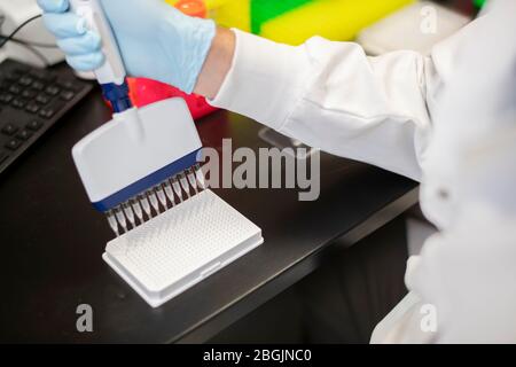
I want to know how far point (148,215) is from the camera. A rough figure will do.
33 inches

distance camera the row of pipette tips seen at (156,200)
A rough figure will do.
33 inches

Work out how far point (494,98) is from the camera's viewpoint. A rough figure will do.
26 inches

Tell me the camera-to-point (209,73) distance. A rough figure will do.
32 inches

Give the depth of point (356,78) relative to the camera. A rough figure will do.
34 inches

